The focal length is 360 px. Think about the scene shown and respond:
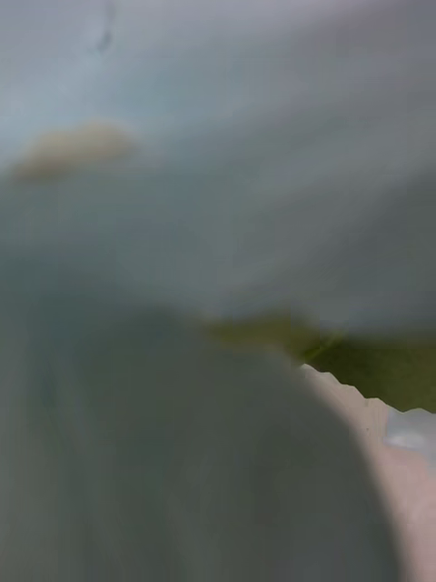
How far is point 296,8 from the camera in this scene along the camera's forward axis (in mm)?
117

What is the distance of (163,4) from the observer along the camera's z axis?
0.114 m

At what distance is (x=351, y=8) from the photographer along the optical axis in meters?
0.119
